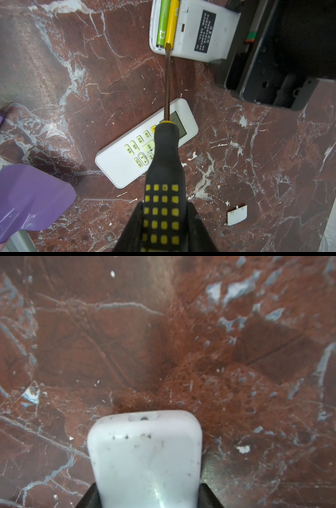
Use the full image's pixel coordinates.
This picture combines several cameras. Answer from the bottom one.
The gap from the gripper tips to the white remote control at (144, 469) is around 3 cm.
